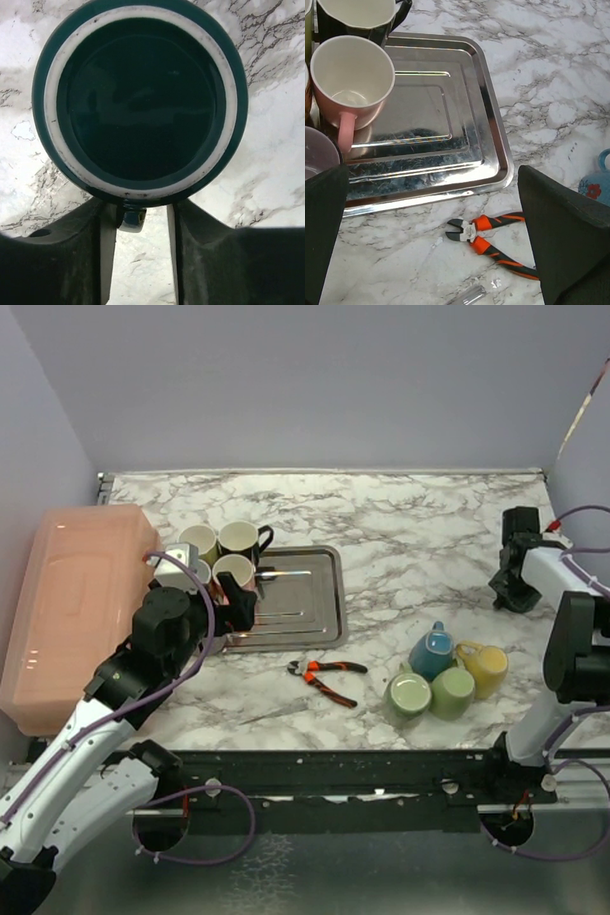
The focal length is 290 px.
lateral delta fingertips to the bare tray seen at [494, 138]
a) 0.083m to the right
b) 0.083m to the left
a
